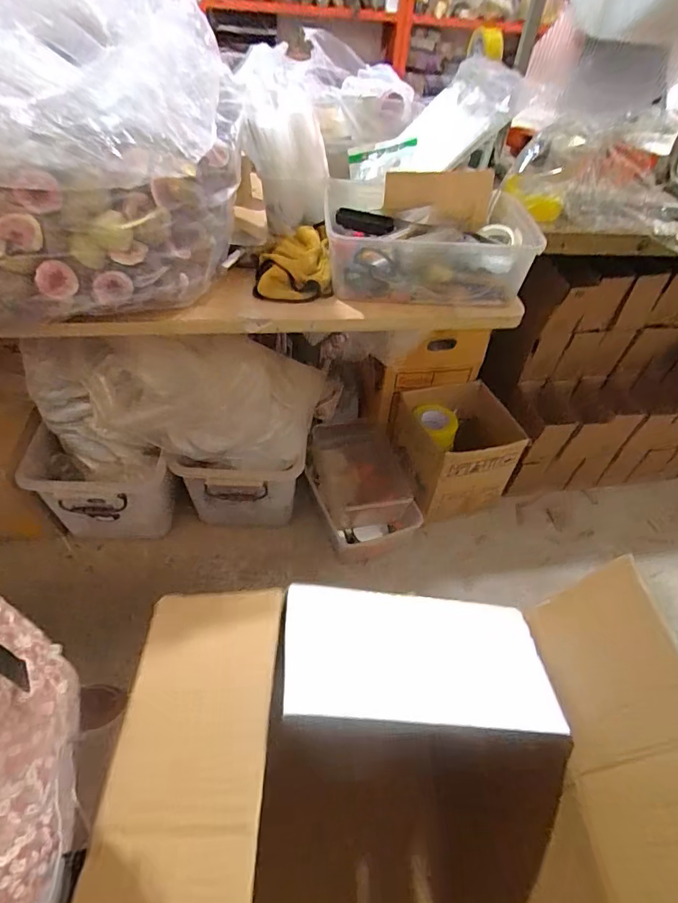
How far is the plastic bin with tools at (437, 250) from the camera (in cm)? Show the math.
Edges: (327, 236), (545, 236)
True span ≈ 38.6 cm
Span in pixels = 545 - 327 = 218 px
Focal length ≈ 490 px
Depth = focal length · true span / span in pixels = 490 · 38.6 / 218 = 86.8 cm
